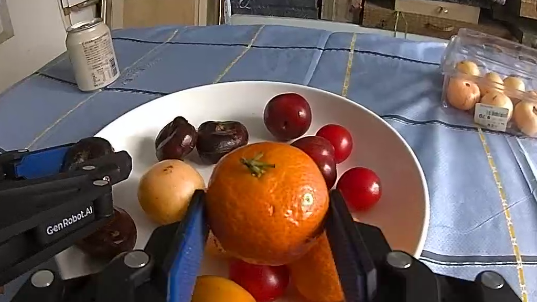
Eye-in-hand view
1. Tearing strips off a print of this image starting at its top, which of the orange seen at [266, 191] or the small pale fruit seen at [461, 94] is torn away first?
the small pale fruit
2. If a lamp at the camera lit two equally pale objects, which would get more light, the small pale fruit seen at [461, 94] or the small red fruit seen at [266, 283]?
the small red fruit
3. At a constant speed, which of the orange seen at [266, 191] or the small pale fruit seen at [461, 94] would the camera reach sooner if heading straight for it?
the orange
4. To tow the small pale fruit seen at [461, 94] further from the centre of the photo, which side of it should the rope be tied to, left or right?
right
